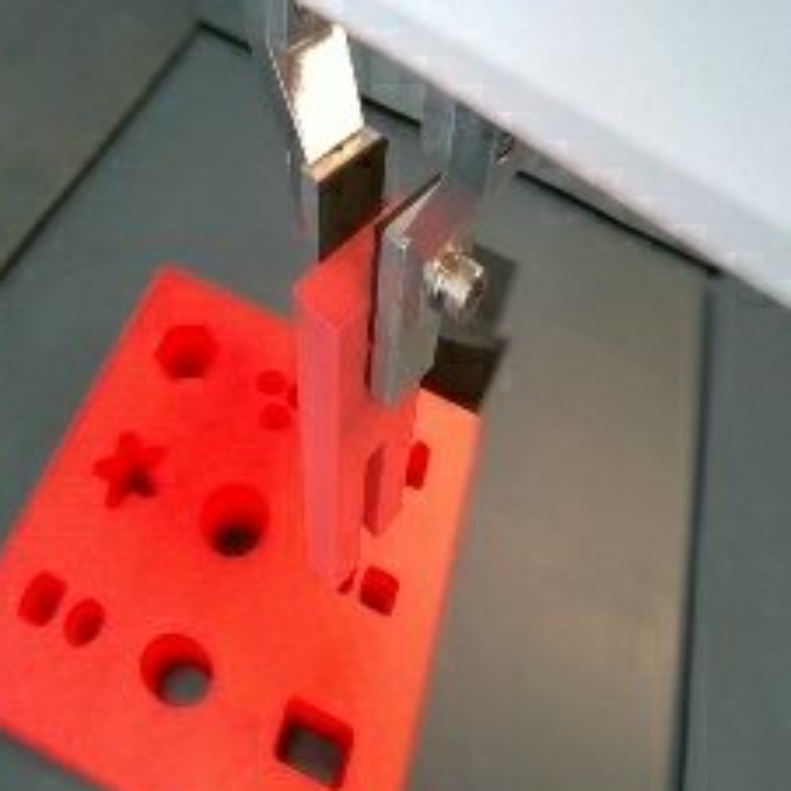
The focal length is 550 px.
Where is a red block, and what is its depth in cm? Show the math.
Position in the image: (155, 621)
Endpoints: (51, 471), (424, 678)
Span in the image = √((424 − 51)² + (678 − 471)²) = 427 px
True span ≈ 22.4 cm
Depth = focal length × true span / span in the image = 550 × 22.4 / 427 = 28.9 cm
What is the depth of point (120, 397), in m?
0.33
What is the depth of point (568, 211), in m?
0.52
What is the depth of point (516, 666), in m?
0.34
